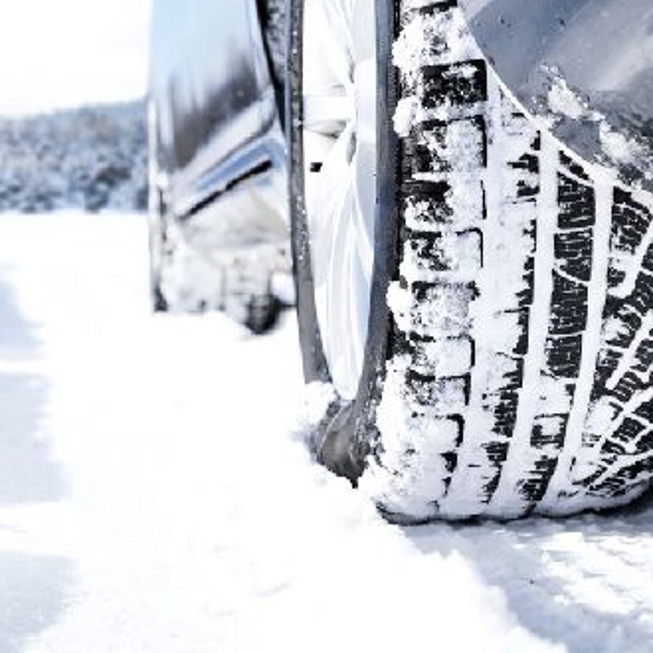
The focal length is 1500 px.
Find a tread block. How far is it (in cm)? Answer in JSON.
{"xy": [444, 147], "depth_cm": 75.4}
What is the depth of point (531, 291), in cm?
76.6
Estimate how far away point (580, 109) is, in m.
0.639
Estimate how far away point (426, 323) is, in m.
0.774
